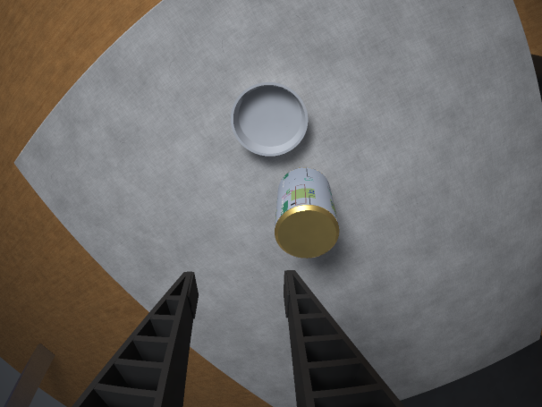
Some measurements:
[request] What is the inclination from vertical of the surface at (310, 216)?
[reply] 90 deg
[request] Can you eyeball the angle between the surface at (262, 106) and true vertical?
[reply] 90 deg
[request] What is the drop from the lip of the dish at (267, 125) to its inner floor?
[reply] 1.7 centimeters
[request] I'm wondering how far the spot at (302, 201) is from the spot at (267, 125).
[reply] 11.8 centimeters
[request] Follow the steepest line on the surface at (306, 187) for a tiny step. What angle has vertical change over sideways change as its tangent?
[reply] 90 deg
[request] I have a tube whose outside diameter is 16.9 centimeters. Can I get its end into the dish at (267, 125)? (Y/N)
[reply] N
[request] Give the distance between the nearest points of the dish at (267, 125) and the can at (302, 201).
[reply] 3.2 centimeters
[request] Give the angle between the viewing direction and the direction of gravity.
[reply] 30 deg
